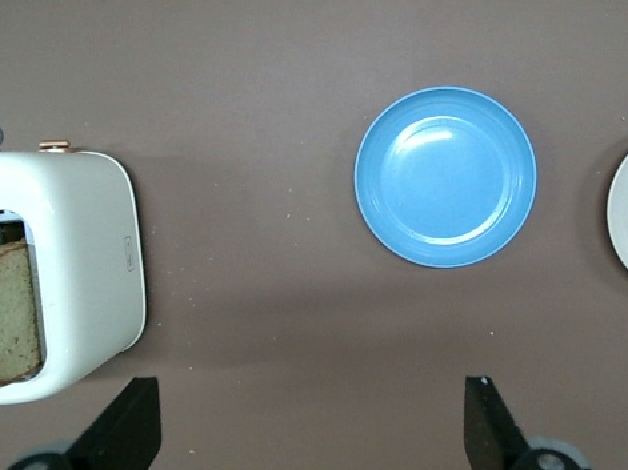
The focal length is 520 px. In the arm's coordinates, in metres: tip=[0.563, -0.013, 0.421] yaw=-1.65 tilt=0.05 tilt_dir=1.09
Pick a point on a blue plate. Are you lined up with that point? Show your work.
Blue plate: pixel (447, 177)
Going straight down, the gripper lands at: (355, 220)
Gap right in the picture ≈ 0.104 m
Gap up in the picture ≈ 0.048 m
Picture right, in the arm's axes = (cos(yaw), sin(yaw)) = (cos(-1.65), sin(-1.65)) = (-0.079, -0.997)
Picture up, in the arm's axes = (-sin(yaw), cos(yaw)) = (0.997, -0.079)
Move = gap right · picture right + gap up · picture up = 0.104 · (-0.079, -0.997) + 0.048 · (0.997, -0.079) = (0.040, -0.107) m
Target = tip + move = (0.563, -0.013) + (0.040, -0.107) = (0.603, -0.120) m
Distance to move = √(0.040² + (-0.107)²) = 0.114 m
Lined up (within 0.02 m)? 0.114 ≥ 0.02, so no
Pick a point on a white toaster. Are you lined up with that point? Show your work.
White toaster: pixel (82, 266)
Going straight down, the gripper lands at: (355, 220)
Gap right in the picture ≈ -0.242 m
Gap up in the picture ≈ -0.022 m
Picture right, in the arm's axes = (cos(yaw), sin(yaw)) = (cos(-1.65), sin(-1.65)) = (-0.079, -0.997)
Picture up, in the arm's axes = (-sin(yaw), cos(yaw)) = (0.997, -0.079)
Move = gap right · picture right + gap up · picture up = -0.242 · (-0.079, -0.997) + (-0.022) · (0.997, -0.079) = (-0.003, 0.243) m
Target = tip + move = (0.563, -0.013) + (-0.003, 0.243) = (0.560, 0.230) m
Distance to move = √((-0.003)² + 0.243²) = 0.243 m
Lined up (within 0.02 m)? 0.243 ≥ 0.02, so no
